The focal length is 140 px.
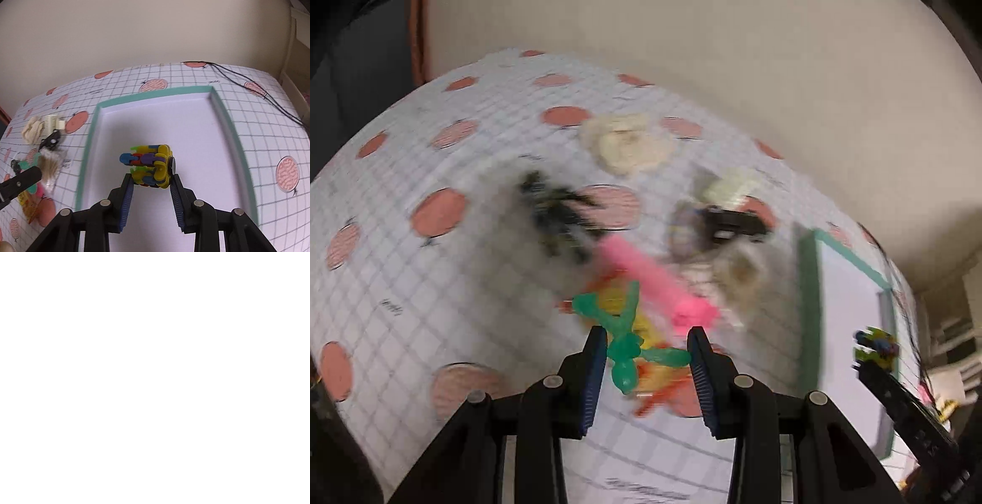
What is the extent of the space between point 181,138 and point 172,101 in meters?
0.086

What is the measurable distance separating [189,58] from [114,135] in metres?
0.335

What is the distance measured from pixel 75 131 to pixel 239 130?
33.3 cm

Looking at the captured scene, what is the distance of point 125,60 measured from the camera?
1.376 feet

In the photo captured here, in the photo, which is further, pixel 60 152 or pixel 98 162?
pixel 60 152

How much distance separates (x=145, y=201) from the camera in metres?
0.160

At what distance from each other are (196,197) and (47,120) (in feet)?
1.090

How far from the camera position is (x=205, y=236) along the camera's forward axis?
0.043 m

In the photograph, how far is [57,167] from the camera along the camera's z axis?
0.682ft

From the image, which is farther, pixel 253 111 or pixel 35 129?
pixel 35 129

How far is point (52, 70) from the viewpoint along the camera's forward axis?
17.79 inches

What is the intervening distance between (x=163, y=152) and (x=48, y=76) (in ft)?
2.216

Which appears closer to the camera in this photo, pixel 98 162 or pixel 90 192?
pixel 90 192

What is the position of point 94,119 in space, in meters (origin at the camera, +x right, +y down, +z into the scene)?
(-0.112, -0.014, 0.237)

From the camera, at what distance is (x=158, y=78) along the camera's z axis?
1.089 ft

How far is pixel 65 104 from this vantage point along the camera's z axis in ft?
1.160

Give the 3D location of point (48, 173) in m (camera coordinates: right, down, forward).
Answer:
(-0.199, 0.081, 0.185)

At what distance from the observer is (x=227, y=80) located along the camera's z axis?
0.294 m

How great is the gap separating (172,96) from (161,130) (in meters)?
0.077

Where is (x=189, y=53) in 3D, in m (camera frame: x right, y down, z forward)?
(0.109, -0.231, 0.378)

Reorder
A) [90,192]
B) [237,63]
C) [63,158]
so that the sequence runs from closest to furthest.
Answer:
[90,192] → [63,158] → [237,63]

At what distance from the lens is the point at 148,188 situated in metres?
0.172

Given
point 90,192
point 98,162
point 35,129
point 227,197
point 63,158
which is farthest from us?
point 35,129
